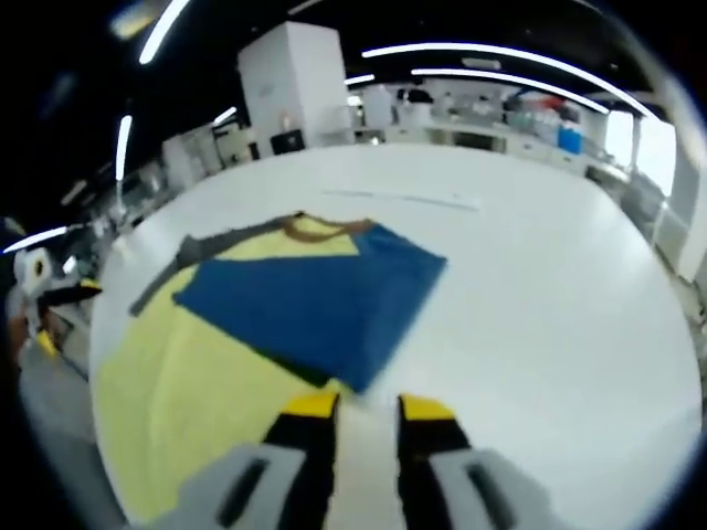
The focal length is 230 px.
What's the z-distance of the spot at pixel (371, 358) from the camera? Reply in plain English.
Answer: In camera coordinates, the spot at pixel (371, 358) has a depth of 14.3 cm.
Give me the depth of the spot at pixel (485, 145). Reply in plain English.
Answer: Along the camera's viewing axis, the spot at pixel (485, 145) is 226.2 cm out.
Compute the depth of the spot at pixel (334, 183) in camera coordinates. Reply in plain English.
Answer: Relative to the camera, the spot at pixel (334, 183) sits at a depth of 45.9 cm.
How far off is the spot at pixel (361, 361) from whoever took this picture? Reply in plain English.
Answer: The estimated depth of the spot at pixel (361, 361) from the camera is 14.1 cm.
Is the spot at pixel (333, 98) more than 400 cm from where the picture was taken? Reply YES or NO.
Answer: NO.
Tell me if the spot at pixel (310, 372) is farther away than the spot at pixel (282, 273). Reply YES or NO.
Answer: NO.
